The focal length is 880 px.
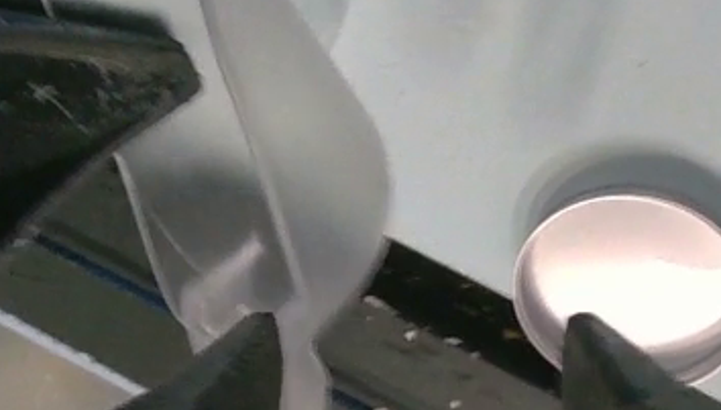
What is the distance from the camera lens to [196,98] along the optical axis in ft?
0.587

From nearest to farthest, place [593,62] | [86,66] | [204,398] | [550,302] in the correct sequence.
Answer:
[204,398] < [86,66] < [593,62] < [550,302]

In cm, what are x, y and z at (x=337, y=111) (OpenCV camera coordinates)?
(-0.5, -1.9, 18.2)

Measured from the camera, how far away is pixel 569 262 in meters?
0.324

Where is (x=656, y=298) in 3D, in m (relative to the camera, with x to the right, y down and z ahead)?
(0.110, 0.035, 0.317)

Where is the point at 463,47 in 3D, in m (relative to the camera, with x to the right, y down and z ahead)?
(0.036, -0.054, 0.304)

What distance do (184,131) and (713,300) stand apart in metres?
0.212

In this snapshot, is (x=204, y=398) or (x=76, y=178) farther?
(x=76, y=178)

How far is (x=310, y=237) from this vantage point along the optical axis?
185mm

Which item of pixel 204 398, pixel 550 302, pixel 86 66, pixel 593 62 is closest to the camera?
pixel 204 398

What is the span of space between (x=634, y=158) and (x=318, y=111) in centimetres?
15.7

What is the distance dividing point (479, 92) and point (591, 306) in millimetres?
93

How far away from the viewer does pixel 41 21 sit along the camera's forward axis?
15.5cm

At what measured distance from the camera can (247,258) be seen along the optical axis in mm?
189

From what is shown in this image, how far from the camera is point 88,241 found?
16.41 inches

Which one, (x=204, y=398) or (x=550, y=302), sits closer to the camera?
(x=204, y=398)

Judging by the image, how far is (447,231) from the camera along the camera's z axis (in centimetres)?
34.2

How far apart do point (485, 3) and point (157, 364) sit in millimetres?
248

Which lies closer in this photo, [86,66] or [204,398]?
[204,398]

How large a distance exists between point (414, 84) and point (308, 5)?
4.7cm

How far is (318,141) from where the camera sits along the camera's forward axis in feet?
0.592

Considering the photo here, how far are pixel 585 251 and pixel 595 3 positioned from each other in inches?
3.61

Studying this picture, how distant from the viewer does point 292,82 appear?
0.177 m
